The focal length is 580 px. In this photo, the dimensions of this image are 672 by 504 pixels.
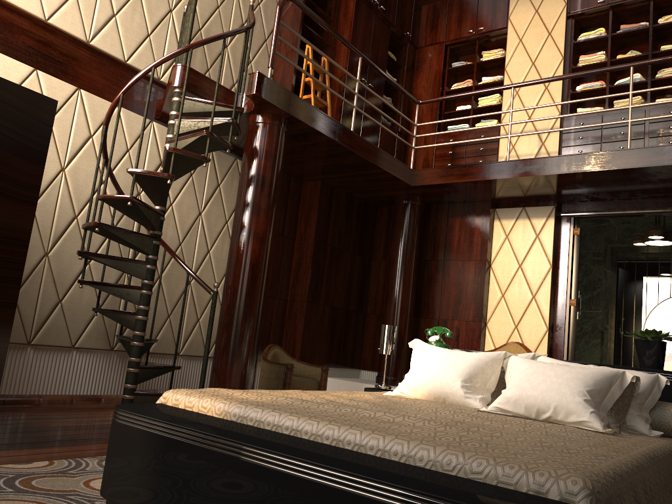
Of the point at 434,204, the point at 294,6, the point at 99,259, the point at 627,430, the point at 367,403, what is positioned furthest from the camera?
the point at 434,204

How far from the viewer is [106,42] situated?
4.19 m

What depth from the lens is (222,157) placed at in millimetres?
5082

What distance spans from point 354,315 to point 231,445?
479cm

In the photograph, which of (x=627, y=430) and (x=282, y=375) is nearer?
(x=627, y=430)

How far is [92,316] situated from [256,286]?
118cm

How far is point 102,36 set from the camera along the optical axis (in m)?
4.17

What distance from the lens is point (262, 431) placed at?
168 cm

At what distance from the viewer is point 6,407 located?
352cm

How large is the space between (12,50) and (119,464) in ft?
10.3

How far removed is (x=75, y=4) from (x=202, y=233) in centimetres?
191

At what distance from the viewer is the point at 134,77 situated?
362 centimetres

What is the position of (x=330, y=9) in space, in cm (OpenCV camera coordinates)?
(-6, -253, 608)

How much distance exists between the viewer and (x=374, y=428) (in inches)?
64.4

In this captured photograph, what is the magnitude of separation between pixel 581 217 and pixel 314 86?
9.22ft

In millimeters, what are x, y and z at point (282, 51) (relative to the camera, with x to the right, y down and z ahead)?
(-514, -1928, 5596)

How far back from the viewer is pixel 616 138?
5385mm

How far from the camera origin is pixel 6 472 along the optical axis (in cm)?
212

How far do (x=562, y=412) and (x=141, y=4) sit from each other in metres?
4.06

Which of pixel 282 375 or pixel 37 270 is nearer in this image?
pixel 37 270

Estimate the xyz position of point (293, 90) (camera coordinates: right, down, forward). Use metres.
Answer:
(-0.40, -1.52, 5.46)

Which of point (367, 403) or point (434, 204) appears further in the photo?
point (434, 204)

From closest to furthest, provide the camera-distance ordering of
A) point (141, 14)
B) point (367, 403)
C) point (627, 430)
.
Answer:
point (367, 403) < point (627, 430) < point (141, 14)
